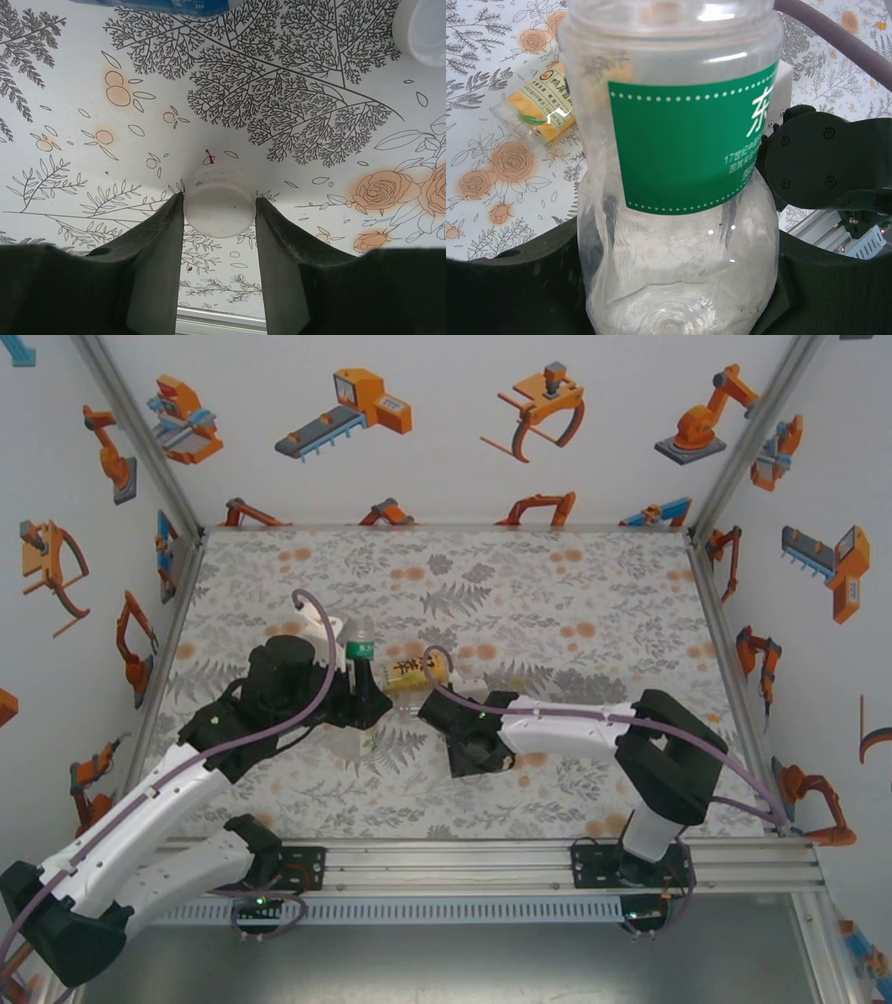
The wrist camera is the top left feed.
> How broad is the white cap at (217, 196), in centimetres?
About 3.5 cm across.
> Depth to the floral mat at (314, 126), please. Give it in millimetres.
Estimated at 129 mm.
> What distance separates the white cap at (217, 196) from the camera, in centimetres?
I'd say 13.1 cm.
